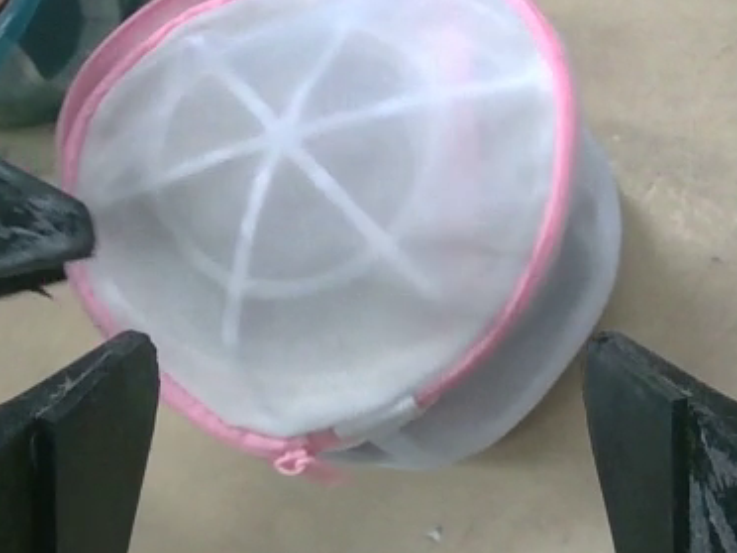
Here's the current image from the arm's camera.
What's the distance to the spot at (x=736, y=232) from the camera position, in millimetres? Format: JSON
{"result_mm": 293}

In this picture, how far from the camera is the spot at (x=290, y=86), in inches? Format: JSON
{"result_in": 9.6}

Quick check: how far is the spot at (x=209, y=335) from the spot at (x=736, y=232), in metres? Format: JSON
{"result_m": 0.181}

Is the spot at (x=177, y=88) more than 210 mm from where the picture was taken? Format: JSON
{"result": true}

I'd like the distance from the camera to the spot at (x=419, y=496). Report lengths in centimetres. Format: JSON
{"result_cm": 32.3}

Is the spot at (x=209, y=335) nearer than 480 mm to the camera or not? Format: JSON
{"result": true}

